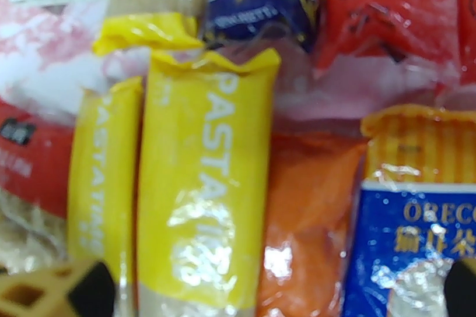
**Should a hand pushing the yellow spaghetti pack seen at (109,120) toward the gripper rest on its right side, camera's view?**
no

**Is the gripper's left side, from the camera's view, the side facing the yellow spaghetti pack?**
yes

